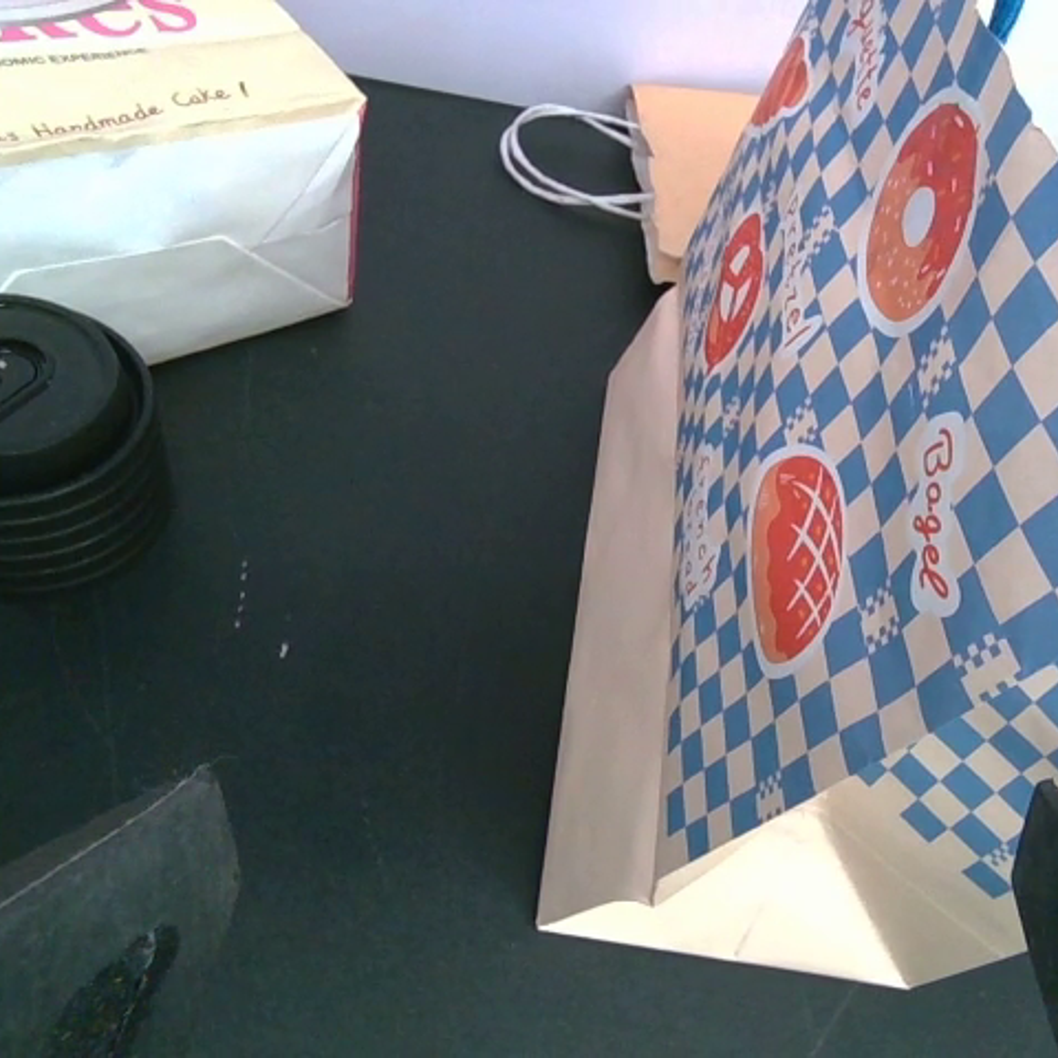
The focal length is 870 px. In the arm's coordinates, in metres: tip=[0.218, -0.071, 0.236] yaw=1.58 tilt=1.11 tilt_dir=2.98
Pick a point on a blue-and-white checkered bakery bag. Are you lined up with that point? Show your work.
Blue-and-white checkered bakery bag: at (999, 545)
Spot straight below the gripper: (390, 1041)
Error right in the picture ≈ 0.064 m
Error up in the picture ≈ 0.053 m
Picture right, in the arm's axes = (cos(yaw), sin(yaw)) = (cos(1.58), sin(1.58)) = (-0.009, 1.000)
Picture up, in the arm's axes = (-sin(yaw), cos(yaw)) = (-1.000, -0.009)
Move = error right × picture right + error up × picture up = 0.064 × (-0.009, 1.000) + 0.053 × (-1.000, -0.009) = (-0.054, 0.064) m
Target = tip + move = (0.218, -0.071) + (-0.054, 0.064) = (0.164, -0.007) m
Distance to move = √((-0.054)² + 0.064²) = 0.084 m
Lined up (within 0.02 m)? 0.084 ≥ 0.02, so no
